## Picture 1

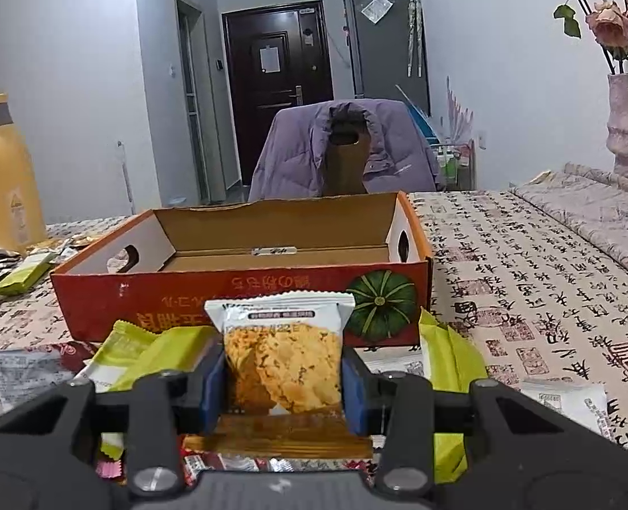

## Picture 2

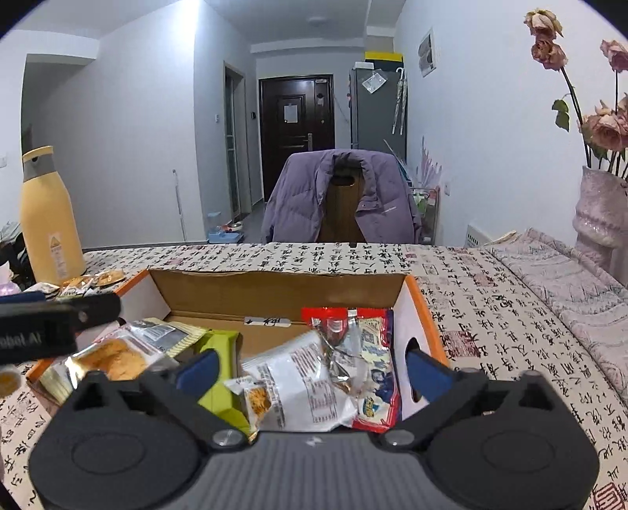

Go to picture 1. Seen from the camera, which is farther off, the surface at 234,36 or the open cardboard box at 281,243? surface at 234,36
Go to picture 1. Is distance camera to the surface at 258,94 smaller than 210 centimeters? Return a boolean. False
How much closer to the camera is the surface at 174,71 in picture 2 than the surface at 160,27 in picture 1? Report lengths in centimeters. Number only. 89
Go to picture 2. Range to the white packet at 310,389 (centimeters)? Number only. 18
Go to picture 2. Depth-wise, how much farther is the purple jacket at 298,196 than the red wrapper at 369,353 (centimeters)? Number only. 84
